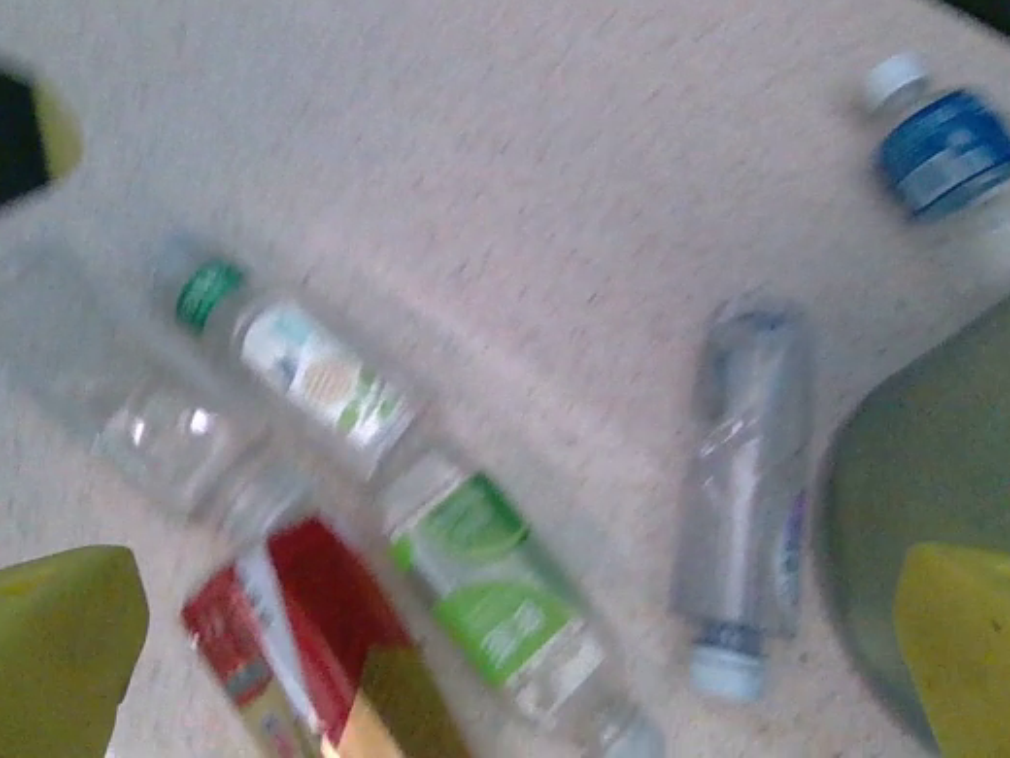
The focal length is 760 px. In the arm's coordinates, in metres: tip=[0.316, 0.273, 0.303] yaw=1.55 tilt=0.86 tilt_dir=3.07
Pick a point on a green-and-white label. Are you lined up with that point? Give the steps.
Green-and-white label: pixel (509, 607)
Spot straight below the gripper: (483, 607)
Gap right in the picture ≈ 0.010 m
Gap up in the picture ≈ 0.000 m
Picture right, in the arm's axes = (cos(yaw), sin(yaw)) = (cos(1.55), sin(1.55)) = (0.021, 1.000)
Picture up, in the arm's axes = (-sin(yaw), cos(yaw)) = (-1.000, 0.021)
Move = gap right × picture right + gap up × picture up = 0.010 × (0.021, 1.000) + 0.000 × (-1.000, 0.021) = (0.000, 0.010) m
Target = tip + move = (0.316, 0.273) + (0.000, 0.010) = (0.316, 0.283) m
Distance to move = √(0.000² + 0.010²) = 0.010 m
Lined up (within 0.02 m)? 0.010 < 0.02, so yes
